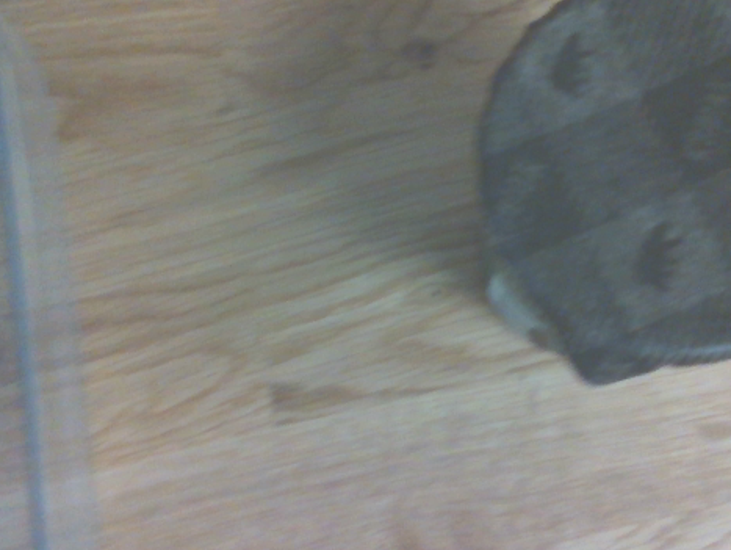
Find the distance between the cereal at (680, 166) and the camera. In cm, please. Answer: Around 22.2 cm.
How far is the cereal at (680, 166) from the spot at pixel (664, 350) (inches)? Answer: Somewhere around 1.7 in.
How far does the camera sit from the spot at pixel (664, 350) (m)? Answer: 0.212 m, roughly.
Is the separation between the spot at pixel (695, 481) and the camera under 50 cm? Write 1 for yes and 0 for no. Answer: 1
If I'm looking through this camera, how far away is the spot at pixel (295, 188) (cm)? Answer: The spot at pixel (295, 188) sits about 31.0 cm away.
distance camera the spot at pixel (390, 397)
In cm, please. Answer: Close to 29.8 cm.
